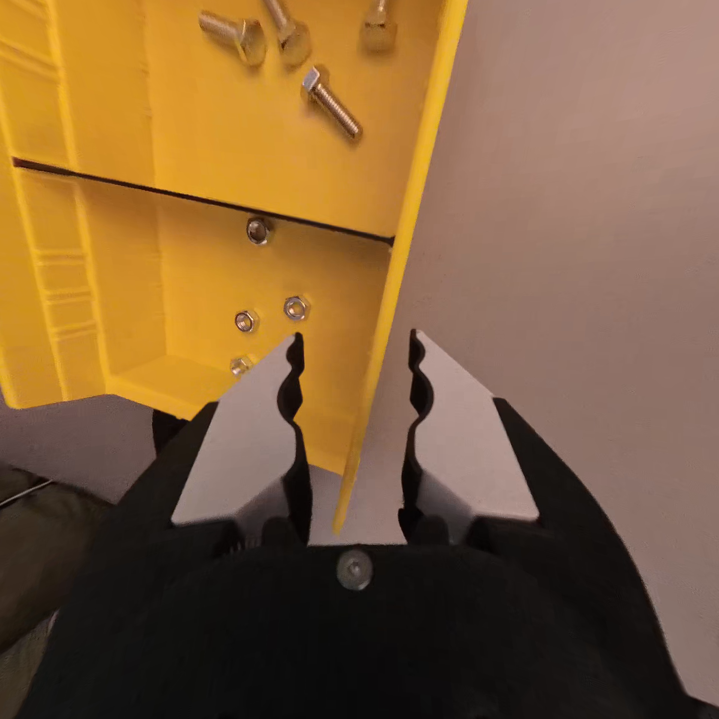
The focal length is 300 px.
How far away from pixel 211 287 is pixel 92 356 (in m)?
0.094

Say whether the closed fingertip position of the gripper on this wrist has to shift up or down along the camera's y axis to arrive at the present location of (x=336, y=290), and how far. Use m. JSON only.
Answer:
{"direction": "up", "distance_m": 0.035}

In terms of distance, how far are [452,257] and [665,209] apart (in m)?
0.104

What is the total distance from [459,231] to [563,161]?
5.8 cm

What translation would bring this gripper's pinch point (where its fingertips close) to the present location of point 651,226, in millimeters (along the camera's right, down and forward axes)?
(154, -56, 4)

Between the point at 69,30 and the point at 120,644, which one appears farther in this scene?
the point at 69,30

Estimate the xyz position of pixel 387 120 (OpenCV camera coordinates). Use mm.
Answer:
(16, -134, 169)

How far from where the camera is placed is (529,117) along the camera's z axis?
6.09 inches

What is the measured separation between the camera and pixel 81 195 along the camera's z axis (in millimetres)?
179

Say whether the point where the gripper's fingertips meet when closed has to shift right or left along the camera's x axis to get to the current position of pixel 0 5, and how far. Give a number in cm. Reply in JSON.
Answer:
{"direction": "left", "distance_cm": 15.8}

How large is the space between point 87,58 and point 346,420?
0.861ft

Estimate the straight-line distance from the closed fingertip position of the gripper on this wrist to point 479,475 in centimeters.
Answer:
9.7

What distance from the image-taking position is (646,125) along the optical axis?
0.476ft

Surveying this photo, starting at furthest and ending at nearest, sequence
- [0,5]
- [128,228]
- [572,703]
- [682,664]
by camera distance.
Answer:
[682,664], [128,228], [0,5], [572,703]

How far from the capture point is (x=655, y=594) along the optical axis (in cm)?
22.9

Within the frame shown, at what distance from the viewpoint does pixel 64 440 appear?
0.360 meters

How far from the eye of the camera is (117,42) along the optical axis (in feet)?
0.570

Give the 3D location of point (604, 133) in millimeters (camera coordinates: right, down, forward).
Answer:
(122, -112, 150)

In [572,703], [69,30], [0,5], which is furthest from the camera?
[69,30]

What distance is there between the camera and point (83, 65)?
6.43 inches

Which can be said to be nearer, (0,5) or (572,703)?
(572,703)

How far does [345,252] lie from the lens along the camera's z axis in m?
0.199

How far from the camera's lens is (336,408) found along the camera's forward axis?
240 millimetres

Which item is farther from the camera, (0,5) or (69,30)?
(69,30)

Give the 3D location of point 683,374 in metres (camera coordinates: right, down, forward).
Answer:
(0.188, 0.009, 0.175)

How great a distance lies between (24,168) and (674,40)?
315mm

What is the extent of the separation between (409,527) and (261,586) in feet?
0.810
